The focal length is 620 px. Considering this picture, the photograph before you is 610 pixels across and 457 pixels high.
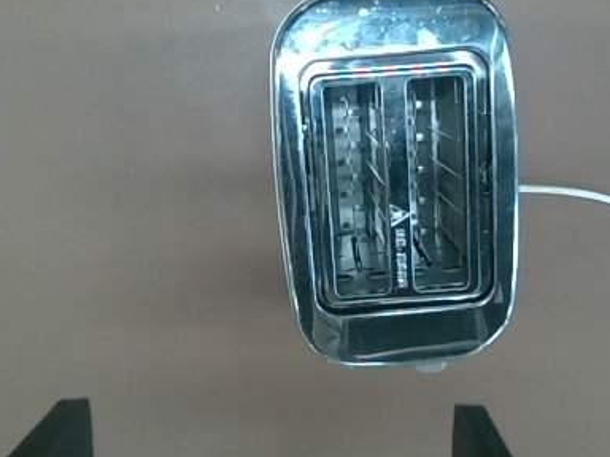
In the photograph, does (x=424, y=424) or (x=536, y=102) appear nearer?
(x=536, y=102)

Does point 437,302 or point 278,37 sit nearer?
point 278,37

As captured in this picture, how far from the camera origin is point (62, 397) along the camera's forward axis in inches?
24.94

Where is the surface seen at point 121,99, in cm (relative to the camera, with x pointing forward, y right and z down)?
(56.0, -16.8, -11.9)

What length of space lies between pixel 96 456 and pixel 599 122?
0.598 m

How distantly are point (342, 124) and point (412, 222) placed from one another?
8.0cm

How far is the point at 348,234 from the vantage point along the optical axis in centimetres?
42.2

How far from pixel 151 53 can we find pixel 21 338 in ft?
1.020

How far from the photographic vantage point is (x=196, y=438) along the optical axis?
0.643 m

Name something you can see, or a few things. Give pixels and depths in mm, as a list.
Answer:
- toaster [396, 176]: 394 mm

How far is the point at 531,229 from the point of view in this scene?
22.95 inches

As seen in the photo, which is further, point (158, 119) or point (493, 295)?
point (158, 119)

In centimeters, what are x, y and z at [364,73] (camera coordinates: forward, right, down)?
(37.2, 3.7, -9.5)

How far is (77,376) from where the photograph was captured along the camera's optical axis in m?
0.628

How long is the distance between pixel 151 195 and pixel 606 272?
443 millimetres

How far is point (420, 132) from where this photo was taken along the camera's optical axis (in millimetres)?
413

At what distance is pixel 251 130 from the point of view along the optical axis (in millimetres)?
565

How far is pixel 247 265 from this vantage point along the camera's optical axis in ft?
1.958
